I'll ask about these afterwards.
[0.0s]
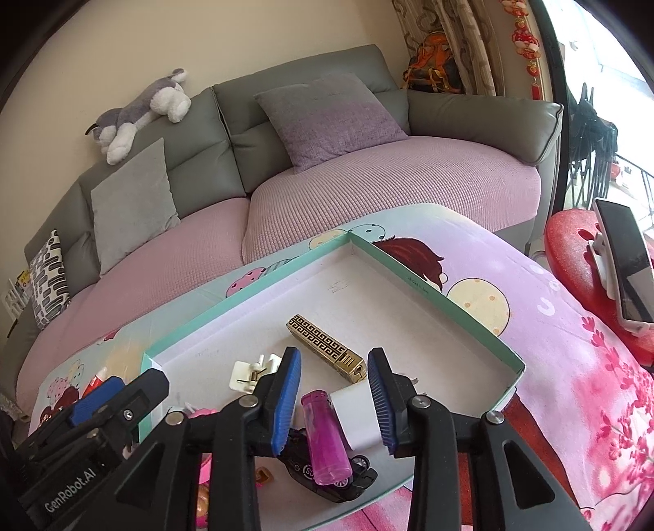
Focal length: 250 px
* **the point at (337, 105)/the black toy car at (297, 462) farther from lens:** the point at (337, 105)
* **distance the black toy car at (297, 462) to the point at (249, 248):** 41.5 centimeters
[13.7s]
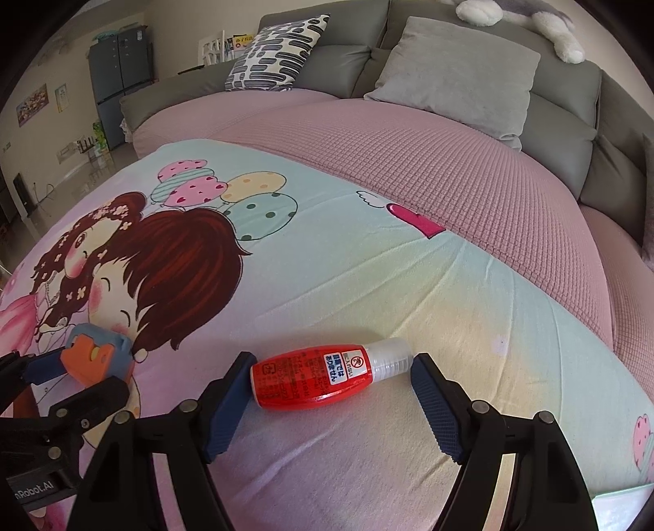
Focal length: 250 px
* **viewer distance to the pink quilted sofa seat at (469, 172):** 26.4 centimeters
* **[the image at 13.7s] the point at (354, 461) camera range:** 9.1 centimeters
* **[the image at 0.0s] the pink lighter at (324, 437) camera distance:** 12.7 centimeters
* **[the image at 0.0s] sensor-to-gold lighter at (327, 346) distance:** 18.9 centimeters
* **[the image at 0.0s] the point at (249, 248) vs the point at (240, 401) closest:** the point at (240, 401)
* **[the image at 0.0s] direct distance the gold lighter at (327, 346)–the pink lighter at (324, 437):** 7.4 centimeters
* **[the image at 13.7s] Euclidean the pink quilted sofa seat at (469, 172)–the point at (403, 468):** 32.5 centimeters
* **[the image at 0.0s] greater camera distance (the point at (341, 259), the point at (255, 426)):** the point at (341, 259)
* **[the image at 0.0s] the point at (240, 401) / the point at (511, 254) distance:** 28.9 centimeters
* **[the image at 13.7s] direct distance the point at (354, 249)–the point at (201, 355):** 11.4 centimeters
